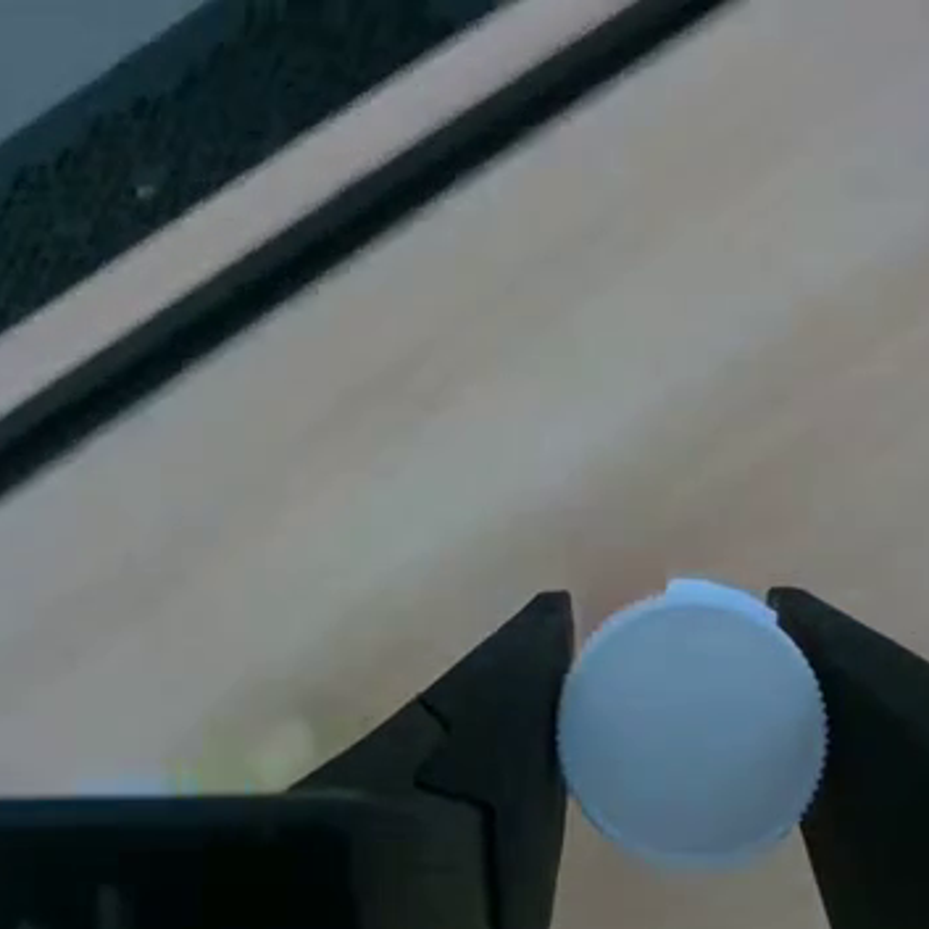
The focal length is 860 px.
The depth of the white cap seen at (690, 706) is 8.0 cm.
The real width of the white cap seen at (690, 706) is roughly 2.5 cm.
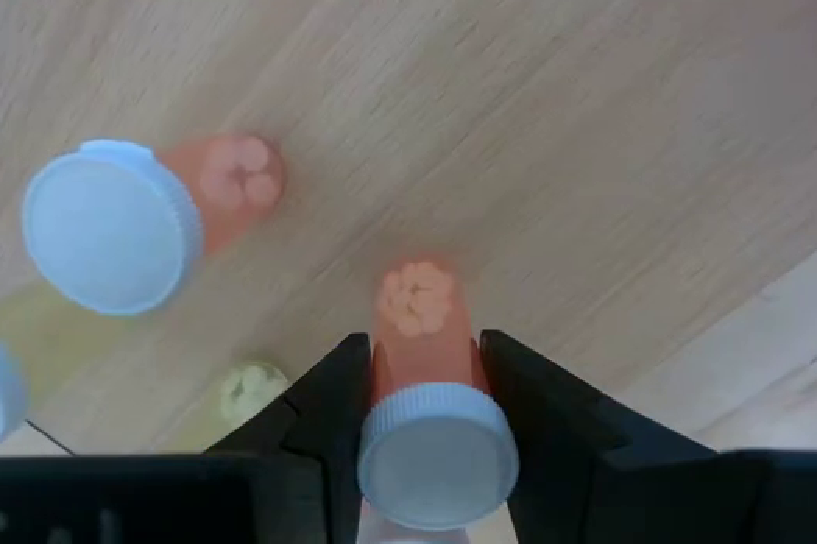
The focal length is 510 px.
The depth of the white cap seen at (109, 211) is 7.0 cm.
